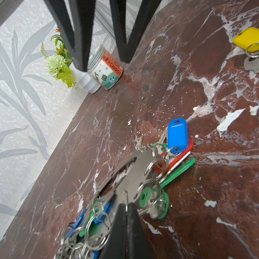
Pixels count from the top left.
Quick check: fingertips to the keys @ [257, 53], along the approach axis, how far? Approximately 4.1 inches.
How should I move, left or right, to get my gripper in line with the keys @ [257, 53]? Going by the photo, right.
